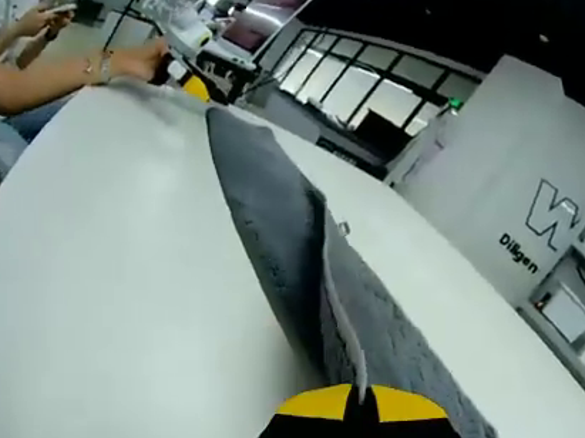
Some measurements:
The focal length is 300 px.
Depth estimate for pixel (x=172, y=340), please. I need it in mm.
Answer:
Roughly 149 millimetres from the viewpoint.
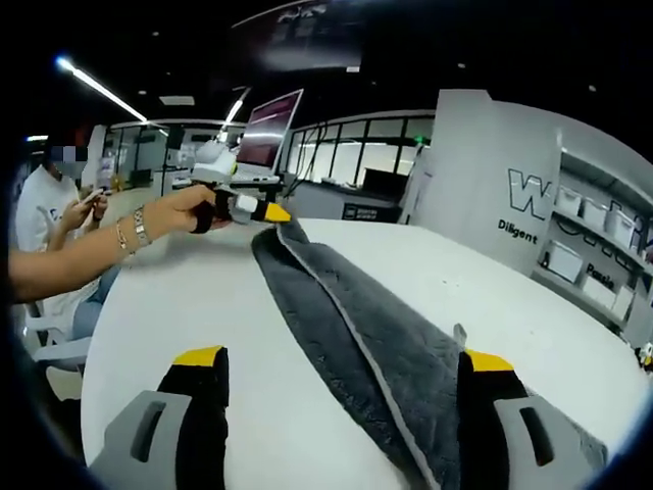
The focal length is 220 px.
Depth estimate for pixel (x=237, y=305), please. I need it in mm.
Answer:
Roughly 234 millimetres from the viewpoint.
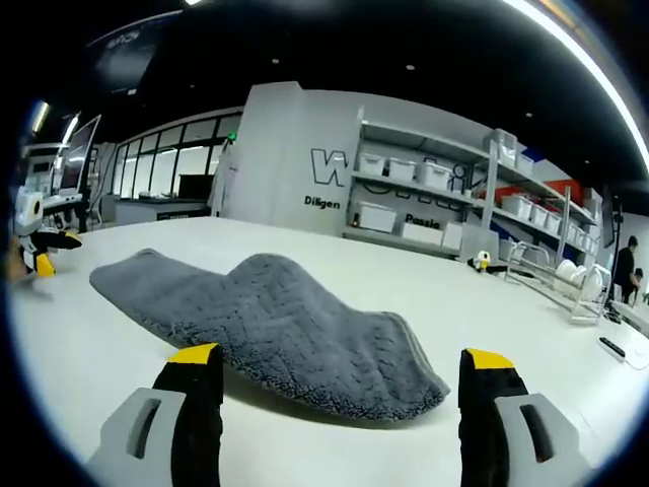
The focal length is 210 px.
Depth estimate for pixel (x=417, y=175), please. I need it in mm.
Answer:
Roughly 2074 millimetres from the viewpoint.
